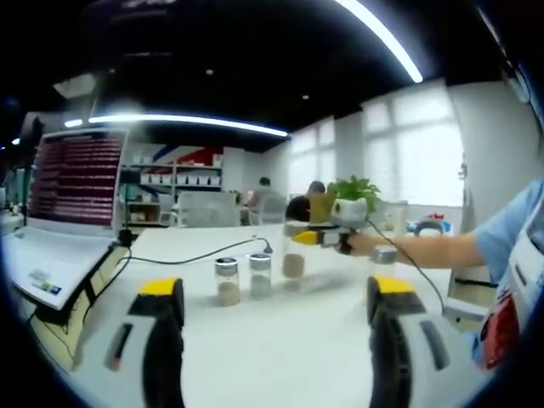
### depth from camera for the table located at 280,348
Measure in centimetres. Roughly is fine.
It's about 19 cm away.

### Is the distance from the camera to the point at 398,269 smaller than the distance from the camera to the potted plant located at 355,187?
Yep

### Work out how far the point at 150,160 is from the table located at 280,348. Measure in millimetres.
Roughly 5561 mm in a straight line.

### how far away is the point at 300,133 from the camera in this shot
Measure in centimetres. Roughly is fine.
Somewhere near 426 cm.

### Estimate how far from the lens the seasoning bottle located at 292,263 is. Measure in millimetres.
386 mm, roughly.

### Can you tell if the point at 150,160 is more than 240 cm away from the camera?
Yep

